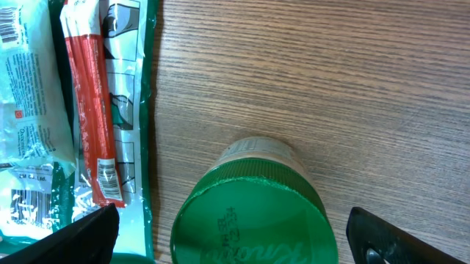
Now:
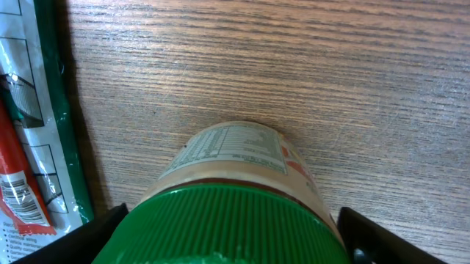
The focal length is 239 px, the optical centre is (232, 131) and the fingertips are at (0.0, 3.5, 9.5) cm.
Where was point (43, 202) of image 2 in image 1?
[121, 182]
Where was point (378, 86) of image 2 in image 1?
[356, 121]
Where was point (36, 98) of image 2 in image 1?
[132, 111]
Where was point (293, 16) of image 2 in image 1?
[302, 73]
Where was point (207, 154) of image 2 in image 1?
[247, 149]
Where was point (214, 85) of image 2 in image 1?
[247, 112]
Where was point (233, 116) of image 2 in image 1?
[258, 133]
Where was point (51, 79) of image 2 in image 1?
[143, 100]
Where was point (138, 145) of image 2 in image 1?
[189, 149]
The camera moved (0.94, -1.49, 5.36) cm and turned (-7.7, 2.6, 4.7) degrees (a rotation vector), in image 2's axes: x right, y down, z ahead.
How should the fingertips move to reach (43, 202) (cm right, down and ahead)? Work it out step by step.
Match in image 1: (121, 182)
Lens distortion: small
Corrected for the turn = (121, 182) rotated by (7.7, -2.6, -4.7) degrees = (113, 159)
Disparity in x = 113 - 43 = 70 px
Pixels from centre = 113 - 232 = -119 px
Depth = (focal length * move right - pixels from centre * move ahead) / disparity = (239 * 0.94 - (-119) * 5.36) / 70 = (224.66 - (-637.84)) / 70 = 862.5 / 70 = 12.3 cm
Right of the camera: about -9.9 cm
Down from the camera: about 3.7 cm
Offset = (right, down, depth) - fingertips = (-9.9, 3.7, 12.3) - (0.0, 3.5, 9.5) = (-9.9, 0.2, 2.8) cm
Between the fingers? no
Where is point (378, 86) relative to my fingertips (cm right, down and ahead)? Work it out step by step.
Match in image 1: (356, 121)
Lens distortion: small
Corrected for the turn = (356, 121) rotated by (7.7, -2.6, -4.7) degrees = (342, 79)
Disparity in x = 342 - 378 = -36 px
Pixels from centre = 342 - 232 = 110 px
Depth = (focal length * move right - pixels from centre * move ahead) / disparity = (239 * 0.94 - 110 * 5.36) / (-36) = (224.66 - 589.6) / (-36) = -364.94 / (-36) = 10.1 cm
Right of the camera = (x - centre x) * depth / focal length = (378 - 232) * 10.1 / 239 = 6.2 cm
Down from the camera = (y - centre y) * depth / focal length = (86 - 131) * 10.1 / 239 = -1.9 cm
Offset = (right, down, depth) - fingertips = (6.2, -1.9, 10.1) - (0.0, 3.5, 9.5) = (6.2, -5.4, 0.6) cm
Between the fingers? no
